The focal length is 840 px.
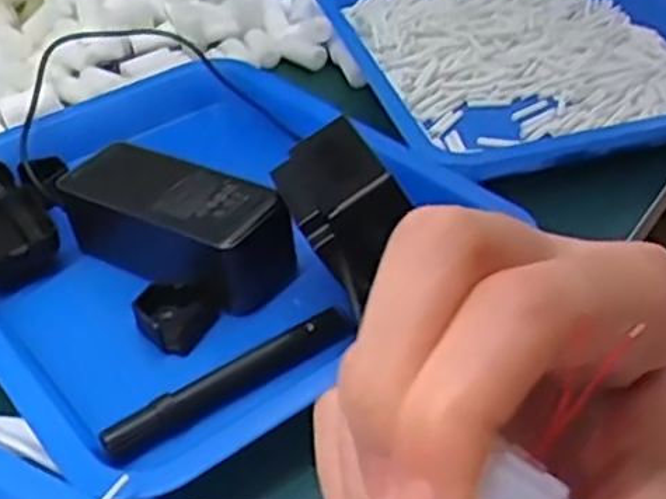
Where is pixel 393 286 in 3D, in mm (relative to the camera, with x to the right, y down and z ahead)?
(10, 6, 136)

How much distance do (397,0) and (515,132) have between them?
0.215 metres

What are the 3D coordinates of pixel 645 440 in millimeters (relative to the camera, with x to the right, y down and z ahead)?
(58, 36, 155)

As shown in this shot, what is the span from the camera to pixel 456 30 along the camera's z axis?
65.5 centimetres

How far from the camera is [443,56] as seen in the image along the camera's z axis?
0.628m

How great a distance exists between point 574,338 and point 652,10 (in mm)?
575

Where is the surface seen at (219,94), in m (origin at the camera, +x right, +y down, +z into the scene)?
(-0.081, -0.110, 0.606)

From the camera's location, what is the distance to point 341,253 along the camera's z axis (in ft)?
1.237

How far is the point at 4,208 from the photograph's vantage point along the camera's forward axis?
52.6 cm

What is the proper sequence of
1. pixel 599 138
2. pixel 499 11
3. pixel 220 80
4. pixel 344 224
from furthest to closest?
pixel 499 11
pixel 220 80
pixel 599 138
pixel 344 224

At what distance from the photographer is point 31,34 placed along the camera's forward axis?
0.683 metres

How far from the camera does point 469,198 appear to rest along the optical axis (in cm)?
46.7

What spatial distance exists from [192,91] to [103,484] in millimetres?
362

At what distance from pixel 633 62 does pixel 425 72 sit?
149 millimetres

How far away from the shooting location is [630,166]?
1.907 feet

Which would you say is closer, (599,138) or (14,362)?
(14,362)

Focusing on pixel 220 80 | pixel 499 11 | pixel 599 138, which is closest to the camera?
pixel 599 138

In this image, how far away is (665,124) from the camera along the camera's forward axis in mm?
528

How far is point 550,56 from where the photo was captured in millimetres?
616

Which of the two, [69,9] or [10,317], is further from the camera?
[69,9]

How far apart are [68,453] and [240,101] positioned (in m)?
0.317

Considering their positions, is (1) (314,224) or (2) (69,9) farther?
(2) (69,9)

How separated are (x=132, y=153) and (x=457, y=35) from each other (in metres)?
0.289
